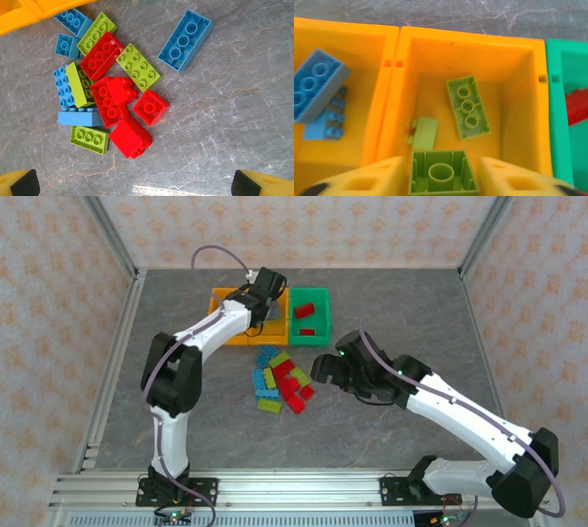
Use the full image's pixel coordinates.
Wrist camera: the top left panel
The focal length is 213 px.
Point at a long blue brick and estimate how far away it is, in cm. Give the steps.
Pixel: (186, 38)
Opposite edges: (173, 32), (198, 48)
Apparent size = √((198 − 173)² + (48 − 32)²) = 30 px
True size ≈ 3.5 cm
Distance from the camera = focal length × true size ÷ apparent size = 213 × 3.5 ÷ 30 = 24.9 cm
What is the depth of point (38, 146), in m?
0.380
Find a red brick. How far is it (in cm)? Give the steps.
Pixel: (131, 136)
Opposite edges: (118, 149), (142, 127)
Apparent size = √((142 − 118)² + (149 − 127)²) = 33 px
True size ≈ 4.1 cm
Distance from the camera = focal length × true size ÷ apparent size = 213 × 4.1 ÷ 33 = 26.5 cm
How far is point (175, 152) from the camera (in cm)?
26.5
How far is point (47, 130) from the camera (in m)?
0.369
